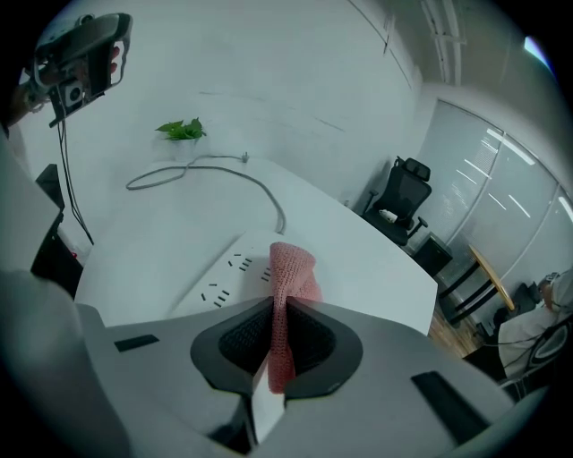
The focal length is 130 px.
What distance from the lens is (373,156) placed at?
132.1cm

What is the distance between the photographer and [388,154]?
1463 millimetres

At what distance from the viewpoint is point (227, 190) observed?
332mm

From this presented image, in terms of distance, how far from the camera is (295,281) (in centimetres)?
10.6

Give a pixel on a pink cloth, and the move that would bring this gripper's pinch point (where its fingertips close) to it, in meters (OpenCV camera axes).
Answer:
(288, 284), offset (0.010, -0.011, -0.004)

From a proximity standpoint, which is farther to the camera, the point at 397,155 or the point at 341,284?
the point at 397,155

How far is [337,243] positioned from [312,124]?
2.950ft

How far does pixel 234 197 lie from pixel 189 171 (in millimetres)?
259

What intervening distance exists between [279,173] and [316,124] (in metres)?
0.593

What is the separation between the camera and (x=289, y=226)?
26.2 cm

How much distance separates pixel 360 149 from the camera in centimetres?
114.0

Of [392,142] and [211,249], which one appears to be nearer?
[211,249]

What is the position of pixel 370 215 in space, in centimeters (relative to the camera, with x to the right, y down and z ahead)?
(93.9, -17.9, 134.9)

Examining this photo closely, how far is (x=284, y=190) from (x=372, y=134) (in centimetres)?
142.4

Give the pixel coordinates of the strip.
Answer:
[227, 276]

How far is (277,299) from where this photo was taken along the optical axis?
0.095 metres

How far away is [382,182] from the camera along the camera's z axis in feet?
6.174

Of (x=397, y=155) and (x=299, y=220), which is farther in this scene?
(x=397, y=155)

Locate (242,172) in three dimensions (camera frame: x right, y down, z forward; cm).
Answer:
(-16.0, -21.9, 46.5)
